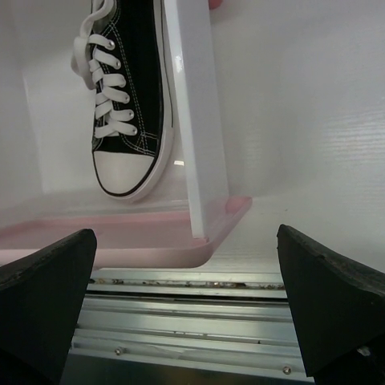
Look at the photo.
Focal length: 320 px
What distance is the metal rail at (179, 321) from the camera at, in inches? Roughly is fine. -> 17 in
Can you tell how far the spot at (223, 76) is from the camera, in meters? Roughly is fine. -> 0.41 m
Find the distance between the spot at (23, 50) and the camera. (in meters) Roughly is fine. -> 0.41 m
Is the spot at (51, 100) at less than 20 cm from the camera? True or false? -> false
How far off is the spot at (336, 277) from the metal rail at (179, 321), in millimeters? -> 386 mm
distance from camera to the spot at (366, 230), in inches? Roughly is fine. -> 14 in
